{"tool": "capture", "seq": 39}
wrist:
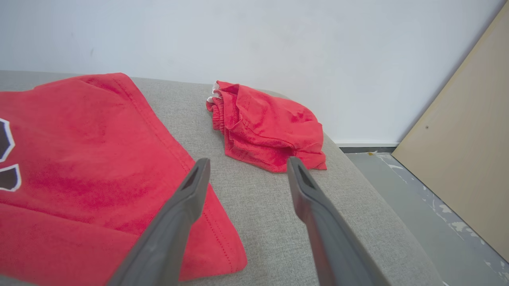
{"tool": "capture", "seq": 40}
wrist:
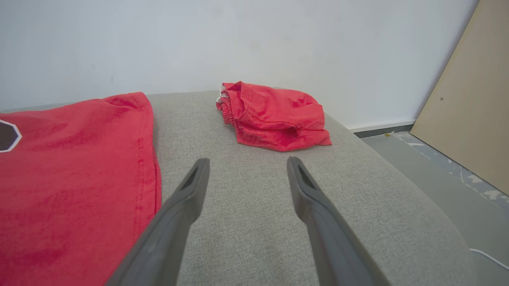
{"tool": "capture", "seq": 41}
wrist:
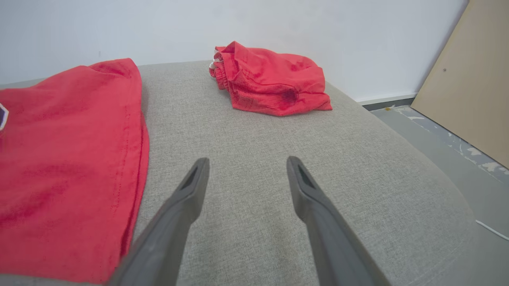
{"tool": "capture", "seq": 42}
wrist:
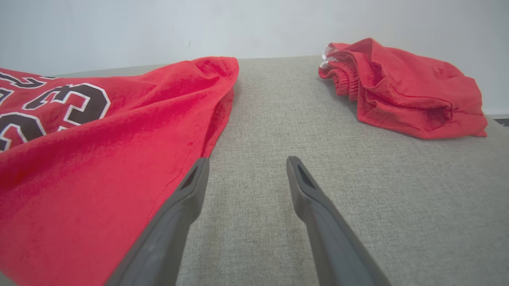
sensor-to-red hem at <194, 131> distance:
19.1 cm
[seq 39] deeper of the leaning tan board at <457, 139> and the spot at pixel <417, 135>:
the spot at pixel <417, 135>
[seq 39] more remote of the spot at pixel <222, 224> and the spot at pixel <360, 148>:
the spot at pixel <360, 148>
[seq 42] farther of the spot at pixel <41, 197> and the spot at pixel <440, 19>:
the spot at pixel <440, 19>
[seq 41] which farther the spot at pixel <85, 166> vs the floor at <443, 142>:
the floor at <443, 142>
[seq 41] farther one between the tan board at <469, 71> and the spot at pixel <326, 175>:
the tan board at <469, 71>
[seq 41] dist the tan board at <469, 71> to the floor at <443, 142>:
28.0 cm
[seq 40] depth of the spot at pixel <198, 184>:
9.3 cm
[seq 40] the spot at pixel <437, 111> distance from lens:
82.2 cm
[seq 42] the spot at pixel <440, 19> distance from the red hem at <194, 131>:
69.5 cm
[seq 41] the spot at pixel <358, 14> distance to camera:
60.8 cm
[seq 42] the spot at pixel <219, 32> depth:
49.3 cm
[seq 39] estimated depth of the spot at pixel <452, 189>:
75.1 cm
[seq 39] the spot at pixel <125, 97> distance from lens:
25.4 cm
